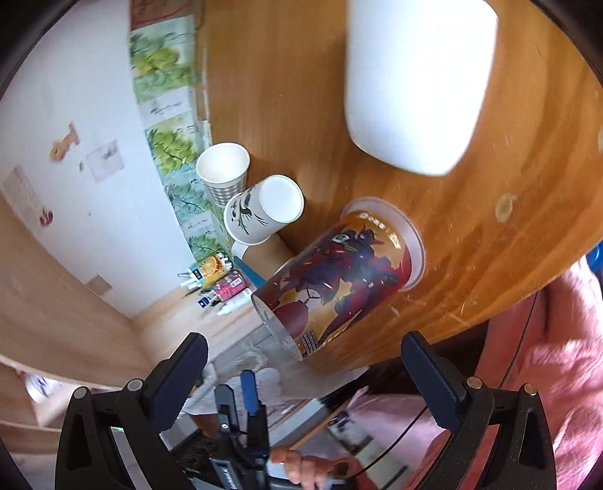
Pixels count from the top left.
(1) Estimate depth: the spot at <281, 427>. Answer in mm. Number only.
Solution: 2252
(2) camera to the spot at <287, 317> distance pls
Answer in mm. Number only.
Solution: 126
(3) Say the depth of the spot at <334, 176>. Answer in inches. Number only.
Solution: 7.6
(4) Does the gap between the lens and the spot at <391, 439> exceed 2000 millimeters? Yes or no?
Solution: no
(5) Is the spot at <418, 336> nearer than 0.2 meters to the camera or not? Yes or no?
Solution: yes
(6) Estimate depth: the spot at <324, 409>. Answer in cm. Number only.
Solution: 245.5
